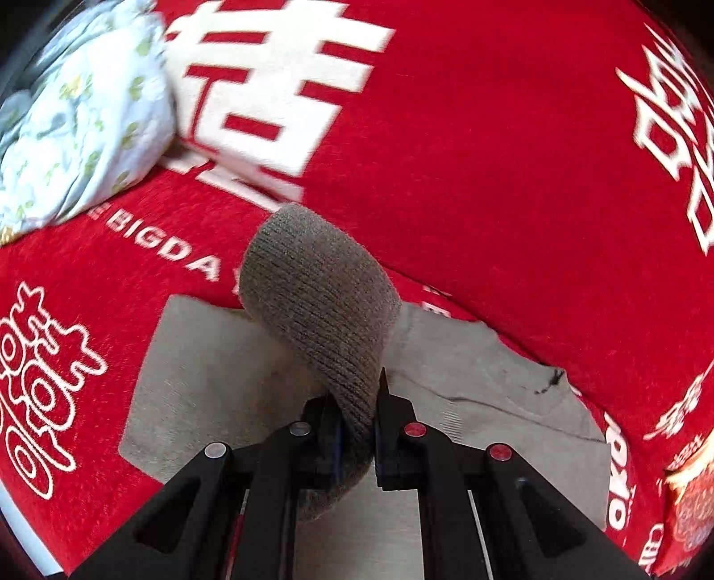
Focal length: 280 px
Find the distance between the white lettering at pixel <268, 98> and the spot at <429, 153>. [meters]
0.178
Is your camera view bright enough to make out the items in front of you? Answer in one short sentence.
Yes, the view is well lit, though a little soft and grainy.
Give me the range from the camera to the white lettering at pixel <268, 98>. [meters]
0.217
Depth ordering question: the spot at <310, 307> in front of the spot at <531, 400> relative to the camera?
yes
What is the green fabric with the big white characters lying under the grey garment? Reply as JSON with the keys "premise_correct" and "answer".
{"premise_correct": false, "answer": "The fabric with the big white characters is red, not green; it looks like a blanket or cover."}
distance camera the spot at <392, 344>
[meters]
0.241
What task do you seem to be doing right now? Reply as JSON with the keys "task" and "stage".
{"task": "handling or folding a grey garment", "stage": "part of the fabric is held up between the gripper jaws"}
